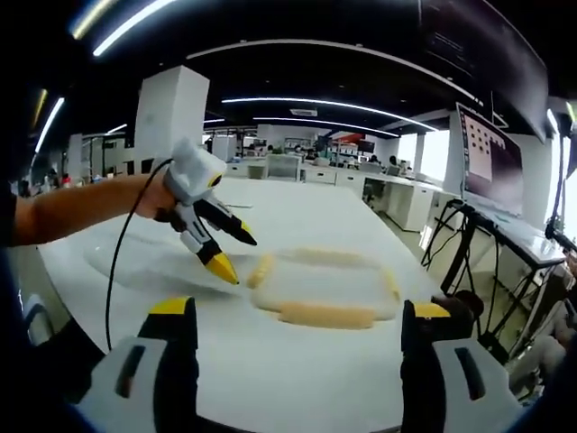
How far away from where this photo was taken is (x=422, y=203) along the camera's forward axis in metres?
2.483

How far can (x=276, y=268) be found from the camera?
307 mm

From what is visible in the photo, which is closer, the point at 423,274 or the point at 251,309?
the point at 251,309

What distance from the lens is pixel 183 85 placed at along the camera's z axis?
2.192 meters

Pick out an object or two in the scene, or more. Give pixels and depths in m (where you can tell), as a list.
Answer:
- box [325,284]: 0.277 m
- tripod [462,242]

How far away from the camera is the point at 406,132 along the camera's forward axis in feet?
16.154

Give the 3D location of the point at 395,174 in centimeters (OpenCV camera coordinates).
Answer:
(241.4, -115.3, 425.7)

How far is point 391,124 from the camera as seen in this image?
5074 mm

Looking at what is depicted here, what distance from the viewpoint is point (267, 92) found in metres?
4.131

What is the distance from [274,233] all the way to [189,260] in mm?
209

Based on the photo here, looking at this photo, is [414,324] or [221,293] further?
[221,293]

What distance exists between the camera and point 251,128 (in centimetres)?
521.3

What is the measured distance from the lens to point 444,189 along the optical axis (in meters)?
3.380

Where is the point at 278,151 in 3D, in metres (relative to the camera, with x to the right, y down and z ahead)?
(-0.602, -1.975, 5.153)

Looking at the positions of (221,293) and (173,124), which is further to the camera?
(173,124)

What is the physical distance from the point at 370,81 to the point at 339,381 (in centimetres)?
435.7

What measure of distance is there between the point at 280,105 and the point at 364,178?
4.019 metres

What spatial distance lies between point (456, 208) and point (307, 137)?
5.420 metres
